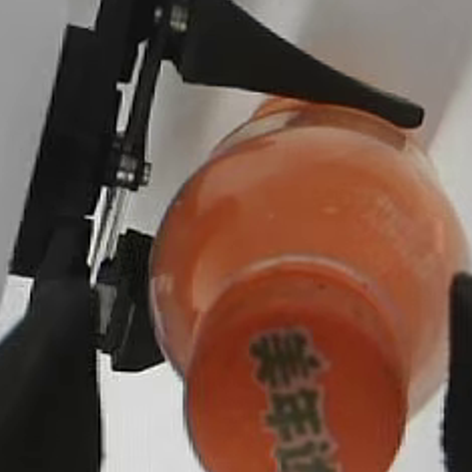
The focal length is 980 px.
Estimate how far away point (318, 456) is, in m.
0.112
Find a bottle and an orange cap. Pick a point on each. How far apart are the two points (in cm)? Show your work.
Bottle: at (302, 278), depth: about 11.8 cm
Orange cap: at (296, 380), depth: about 11.1 cm
Offset in the image plane: about 1.1 cm
Depth offset = 11.8 - 11.1 = 0.7 cm
Straight-line distance = sqrt(offset in the image plane^2 + depth offset^2) = sqrt(1.1^2 + 0.7^2) = 1.3 cm
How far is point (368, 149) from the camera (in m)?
0.174
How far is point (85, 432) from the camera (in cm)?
11.1
